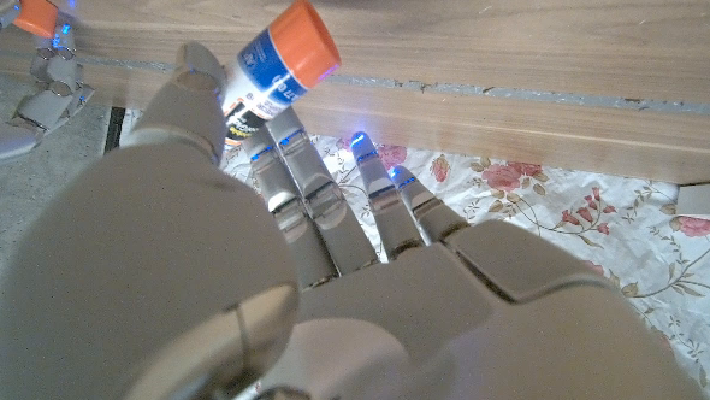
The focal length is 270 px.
<question>Say the depth of the spot at (668, 213).
(A) 232.0 centimeters
(B) 74.7 centimeters
(C) 42.4 centimeters
(D) 131.7 centimeters</question>
<answer>(C) 42.4 centimeters</answer>
<question>Please report the distance between the lens and the spot at (252, 36).
(A) 5.7 centimeters
(B) 2.8 centimeters
(C) 11.7 centimeters
(D) 23.9 centimeters</question>
<answer>(D) 23.9 centimeters</answer>
<question>From the camera's point of view, which is nearer: the spot at (623, 178) or the spot at (640, 92)?
(A) the spot at (640, 92)
(B) the spot at (623, 178)</question>
<answer>(A) the spot at (640, 92)</answer>
